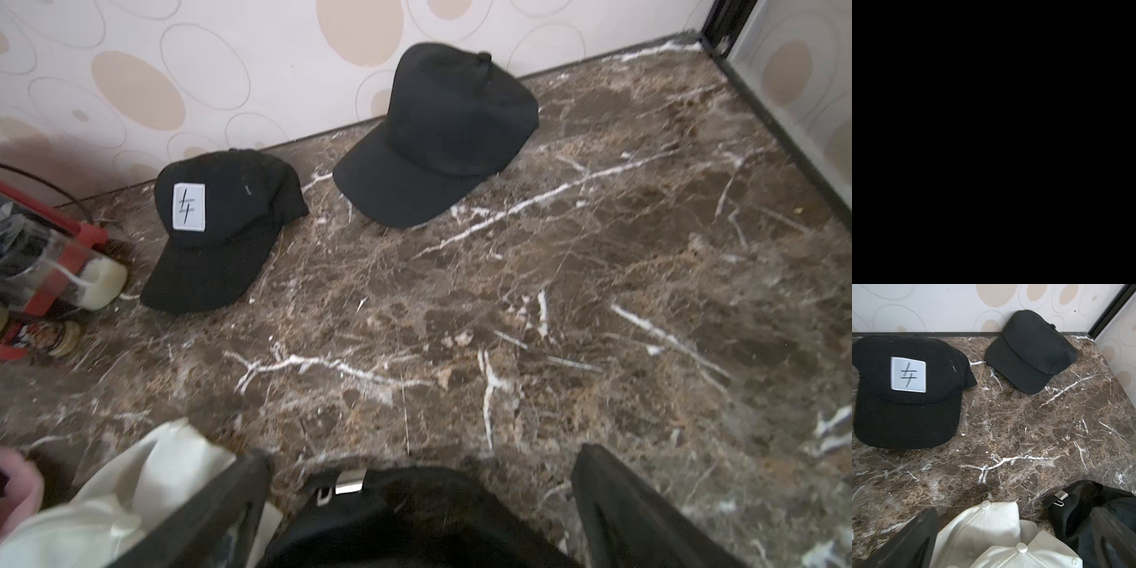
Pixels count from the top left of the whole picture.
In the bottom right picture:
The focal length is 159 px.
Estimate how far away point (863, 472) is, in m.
0.243
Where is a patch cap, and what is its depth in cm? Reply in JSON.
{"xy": [906, 392], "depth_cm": 26.4}
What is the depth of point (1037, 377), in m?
0.412
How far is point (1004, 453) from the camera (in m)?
0.324
